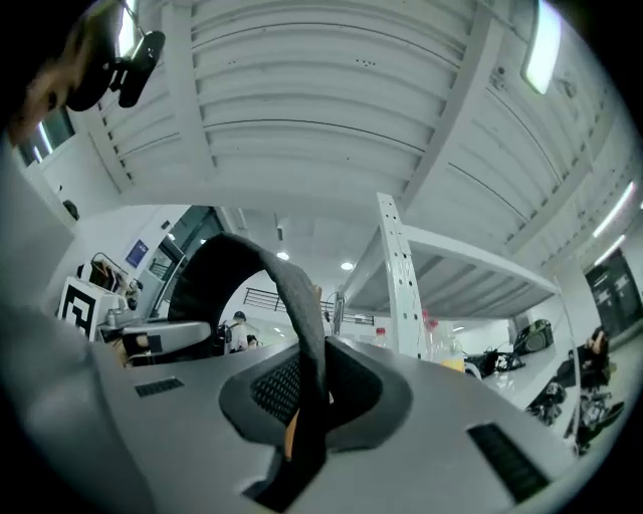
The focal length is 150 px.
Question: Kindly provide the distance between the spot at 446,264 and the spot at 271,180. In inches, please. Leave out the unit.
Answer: 53.4

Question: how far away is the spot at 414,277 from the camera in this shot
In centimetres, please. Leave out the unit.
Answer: 25.7

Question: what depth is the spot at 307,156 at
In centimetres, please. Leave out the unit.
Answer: 110.2

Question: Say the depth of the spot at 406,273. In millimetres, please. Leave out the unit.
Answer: 259

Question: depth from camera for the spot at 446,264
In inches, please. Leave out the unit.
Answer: 15.9

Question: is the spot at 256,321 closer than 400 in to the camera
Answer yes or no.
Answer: Yes

